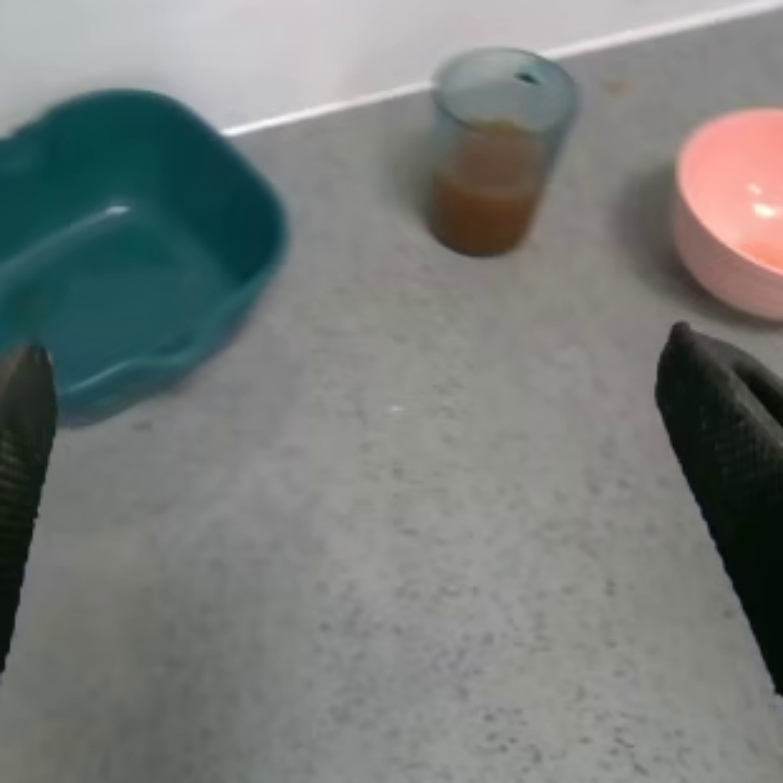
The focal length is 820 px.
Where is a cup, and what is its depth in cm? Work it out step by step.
Pixel: (499, 147)
Edges: (498, 251), (506, 48)
Apparent size = √((506 - 498)² + (251 - 48)²) = 203 px
Actual size ≈ 12.5 cm
Depth = focal length · actual size / apparent size = 820 · 12.5 / 203 = 50.5 cm
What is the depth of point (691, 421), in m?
0.107
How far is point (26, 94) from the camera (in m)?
0.553
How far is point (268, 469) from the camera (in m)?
0.466
